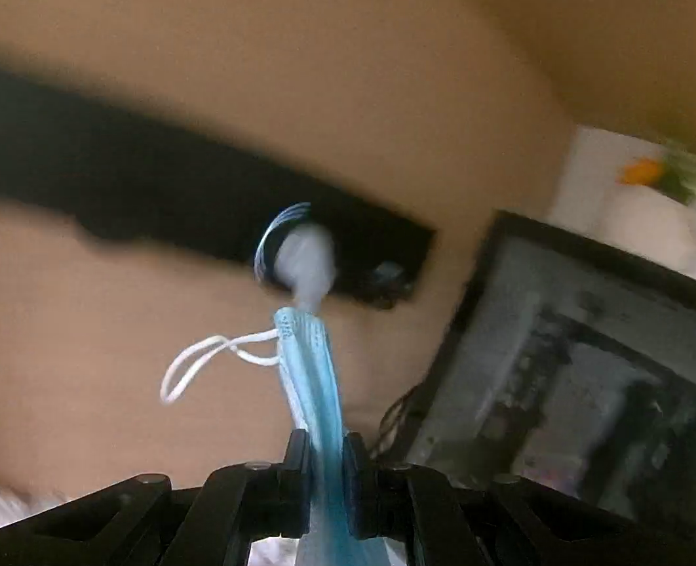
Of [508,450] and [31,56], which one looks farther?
[508,450]

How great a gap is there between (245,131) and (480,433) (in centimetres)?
26.7

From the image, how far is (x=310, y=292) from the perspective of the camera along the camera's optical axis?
290 mm

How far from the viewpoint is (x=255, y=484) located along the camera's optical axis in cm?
9.1

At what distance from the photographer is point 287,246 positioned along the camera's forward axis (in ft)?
0.98

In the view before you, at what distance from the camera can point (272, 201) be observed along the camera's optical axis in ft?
1.02

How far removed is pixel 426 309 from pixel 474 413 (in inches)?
5.06

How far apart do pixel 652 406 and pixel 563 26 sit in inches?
11.85

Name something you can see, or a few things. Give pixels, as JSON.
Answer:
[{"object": "folded blue face mask", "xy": [315, 391]}]

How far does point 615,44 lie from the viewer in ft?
1.07

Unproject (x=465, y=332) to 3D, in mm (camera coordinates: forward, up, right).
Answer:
(361, -36, 89)

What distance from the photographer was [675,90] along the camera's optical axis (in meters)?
0.33

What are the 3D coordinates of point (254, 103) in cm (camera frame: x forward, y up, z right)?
(28.9, 11.3, -5.7)

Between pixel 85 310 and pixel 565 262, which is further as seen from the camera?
pixel 565 262

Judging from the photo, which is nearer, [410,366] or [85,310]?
[85,310]

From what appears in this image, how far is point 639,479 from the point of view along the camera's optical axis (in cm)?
25.2

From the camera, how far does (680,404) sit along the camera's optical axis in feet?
0.80

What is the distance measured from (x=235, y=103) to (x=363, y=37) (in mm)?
106
